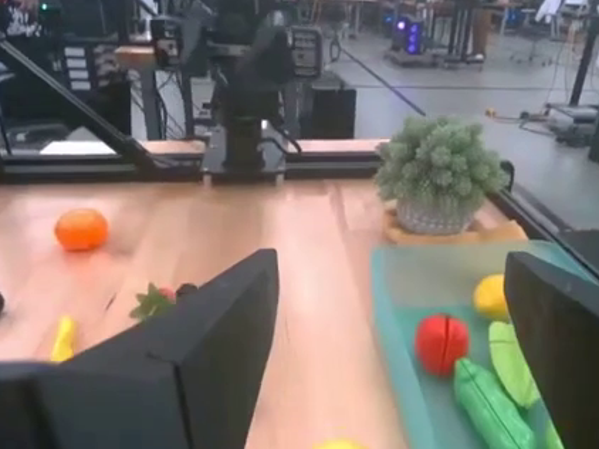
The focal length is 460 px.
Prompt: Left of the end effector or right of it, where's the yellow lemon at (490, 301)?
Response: right

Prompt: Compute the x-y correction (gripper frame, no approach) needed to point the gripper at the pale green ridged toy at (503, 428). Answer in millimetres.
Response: right 94, down 190

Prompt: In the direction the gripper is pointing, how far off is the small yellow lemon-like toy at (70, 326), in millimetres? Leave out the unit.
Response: 234

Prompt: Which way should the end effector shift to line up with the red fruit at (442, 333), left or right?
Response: right

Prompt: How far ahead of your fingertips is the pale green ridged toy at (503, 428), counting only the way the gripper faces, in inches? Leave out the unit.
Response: 5.3

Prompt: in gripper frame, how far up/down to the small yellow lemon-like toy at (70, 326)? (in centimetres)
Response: down 18.2

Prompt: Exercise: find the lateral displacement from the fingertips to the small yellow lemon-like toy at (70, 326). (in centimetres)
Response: left 24.9

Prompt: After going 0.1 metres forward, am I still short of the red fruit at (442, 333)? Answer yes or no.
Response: yes

